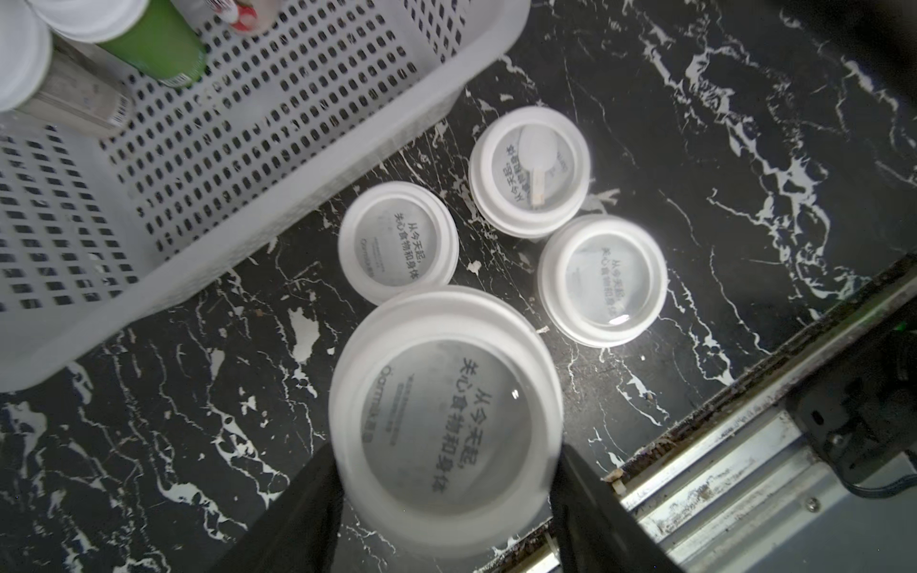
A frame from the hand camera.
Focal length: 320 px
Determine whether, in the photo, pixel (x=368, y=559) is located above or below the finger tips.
below
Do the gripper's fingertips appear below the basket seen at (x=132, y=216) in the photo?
yes
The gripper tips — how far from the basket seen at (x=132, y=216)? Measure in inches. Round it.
12 inches
